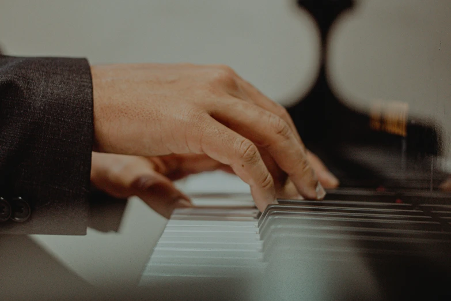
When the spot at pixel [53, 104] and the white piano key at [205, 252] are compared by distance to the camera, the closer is the white piano key at [205, 252].
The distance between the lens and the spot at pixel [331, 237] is 33.4 centimeters.
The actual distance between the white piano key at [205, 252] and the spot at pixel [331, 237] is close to 5.9 centimeters.
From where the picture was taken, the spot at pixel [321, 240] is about 33.1 centimeters away.
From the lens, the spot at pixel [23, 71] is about 38.8 centimeters away.
